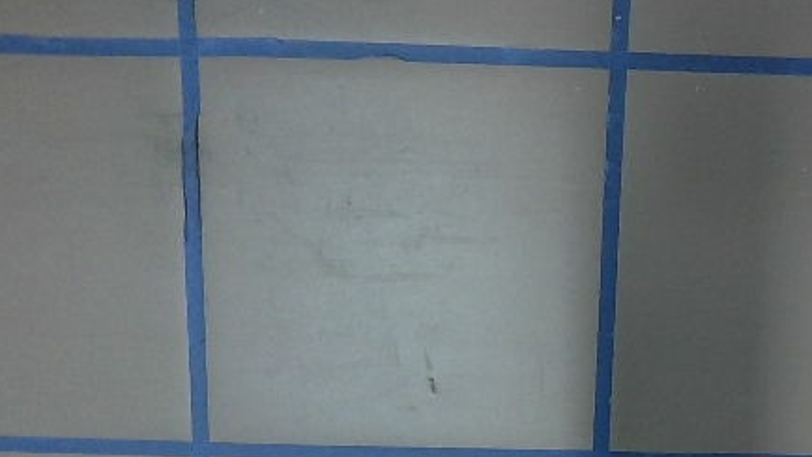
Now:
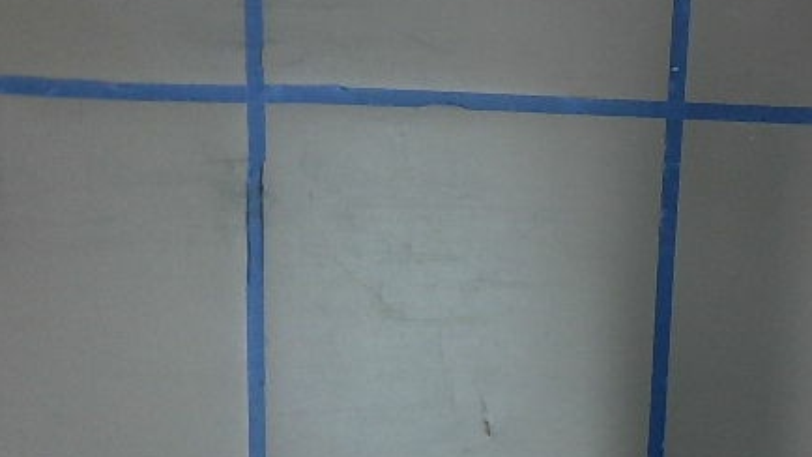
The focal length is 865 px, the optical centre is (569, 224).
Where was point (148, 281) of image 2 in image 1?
[84, 240]
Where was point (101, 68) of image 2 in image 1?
[29, 21]
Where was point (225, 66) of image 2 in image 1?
[156, 19]
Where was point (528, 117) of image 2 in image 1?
[468, 68]
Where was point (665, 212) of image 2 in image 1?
[609, 165]
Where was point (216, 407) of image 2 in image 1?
[157, 366]
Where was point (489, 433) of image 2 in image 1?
[434, 391]
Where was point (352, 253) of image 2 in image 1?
[291, 209]
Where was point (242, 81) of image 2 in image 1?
[174, 34]
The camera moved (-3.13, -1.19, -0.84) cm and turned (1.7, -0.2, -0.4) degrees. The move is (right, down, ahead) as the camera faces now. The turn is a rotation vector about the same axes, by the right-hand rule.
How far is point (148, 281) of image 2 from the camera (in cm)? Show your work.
Same point in image 1: (84, 240)
Lens distortion: small
Corrected for the turn = (84, 240) rotated by (-1.7, 0.2, 0.4) degrees = (87, 262)
Parallax in x = 87 - 148 = -61 px
Pixels from centre = 87 - 569 = -482 px
Depth = (focal length · move right - pixels from centre · move ahead) / parallax = (865 · (-3.13) - (-482) · (-0.84)) / (-61) = (-2707.45 - 404.88) / (-61) = -3112.33 / (-61) = 51.0 cm
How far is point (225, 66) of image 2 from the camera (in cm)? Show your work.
Same point in image 1: (156, 19)
Lens distortion: small
Corrected for the turn = (156, 19) rotated by (-1.7, 0.2, 0.4) degrees = (164, 43)
Parallax in x = 164 - 225 = -61 px
Pixels from centre = 164 - 569 = -405 px
Depth = (focal length · move right - pixels from centre · move ahead) / parallax = (865 · (-3.13) - (-405) · (-0.84)) / (-61) = (-2707.45 - 340.2) / (-61) = -3047.65 / (-61) = 50.0 cm
